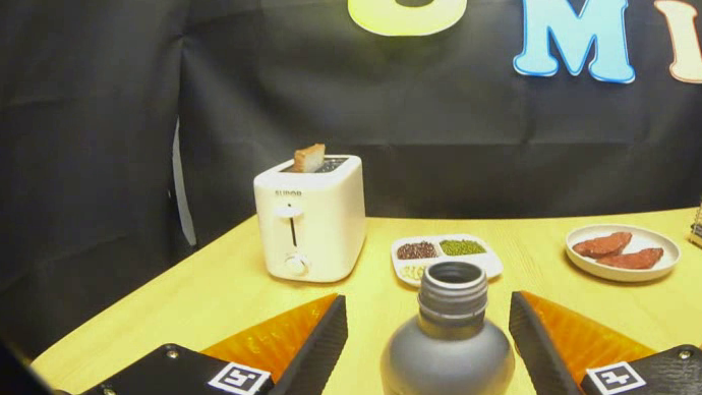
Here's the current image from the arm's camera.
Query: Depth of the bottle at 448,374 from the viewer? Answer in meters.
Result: Depth: 0.107 m.
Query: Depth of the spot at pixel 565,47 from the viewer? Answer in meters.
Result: 0.585 m or so.
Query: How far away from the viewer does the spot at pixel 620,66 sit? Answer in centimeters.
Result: Roughly 56.3 cm from the viewpoint.
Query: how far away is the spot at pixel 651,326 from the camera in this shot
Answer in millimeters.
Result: About 232 mm.
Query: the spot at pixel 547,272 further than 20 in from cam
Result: no
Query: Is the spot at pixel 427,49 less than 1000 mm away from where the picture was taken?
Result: yes
